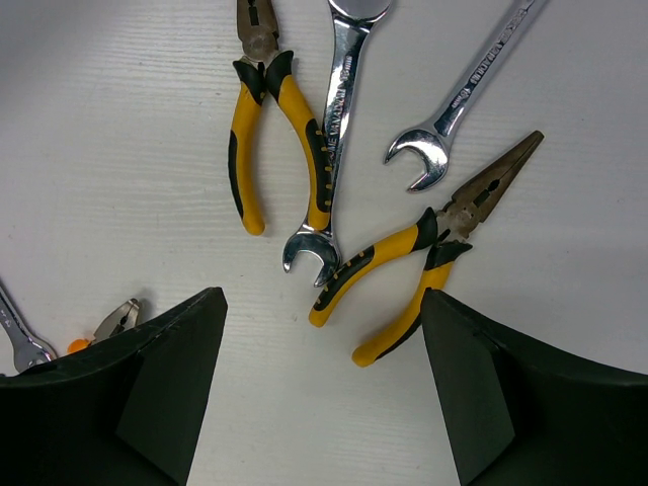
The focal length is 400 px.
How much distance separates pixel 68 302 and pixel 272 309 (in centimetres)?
13.8

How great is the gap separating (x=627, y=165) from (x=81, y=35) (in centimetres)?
31.4

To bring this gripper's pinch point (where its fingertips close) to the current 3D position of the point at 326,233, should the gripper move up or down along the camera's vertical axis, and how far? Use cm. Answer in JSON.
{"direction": "up", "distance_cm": 2.5}

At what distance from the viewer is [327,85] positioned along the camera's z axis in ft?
0.724

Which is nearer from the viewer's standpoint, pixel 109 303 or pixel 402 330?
pixel 402 330

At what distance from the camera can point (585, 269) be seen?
22.6 cm

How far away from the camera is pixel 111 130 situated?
9.32 inches

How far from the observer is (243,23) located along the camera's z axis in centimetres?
21.0

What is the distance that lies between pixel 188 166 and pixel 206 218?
32 mm

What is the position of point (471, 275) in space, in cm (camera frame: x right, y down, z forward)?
(8.8, 2.0, 23.3)

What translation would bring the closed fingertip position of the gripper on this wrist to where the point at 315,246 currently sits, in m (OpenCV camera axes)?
(-0.003, -0.018, 0.086)

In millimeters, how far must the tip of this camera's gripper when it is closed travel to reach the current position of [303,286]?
96

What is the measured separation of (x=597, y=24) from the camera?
20.2 centimetres

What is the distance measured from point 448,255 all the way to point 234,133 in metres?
0.135

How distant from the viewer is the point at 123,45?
226mm

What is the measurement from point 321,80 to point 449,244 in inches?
4.52

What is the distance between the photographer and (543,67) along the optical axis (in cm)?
20.9

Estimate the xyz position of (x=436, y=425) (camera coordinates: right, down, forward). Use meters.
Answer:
(0.075, 0.118, 0.254)

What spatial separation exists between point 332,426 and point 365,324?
7.5 centimetres

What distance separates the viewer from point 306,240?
0.772ft

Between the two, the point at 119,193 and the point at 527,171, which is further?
the point at 119,193

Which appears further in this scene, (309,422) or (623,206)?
(309,422)

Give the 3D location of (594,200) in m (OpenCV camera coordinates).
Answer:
(0.152, -0.022, 0.219)

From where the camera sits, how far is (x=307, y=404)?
10.24 inches

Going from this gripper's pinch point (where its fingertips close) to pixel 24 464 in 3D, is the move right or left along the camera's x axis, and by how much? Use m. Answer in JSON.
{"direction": "left", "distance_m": 0.042}
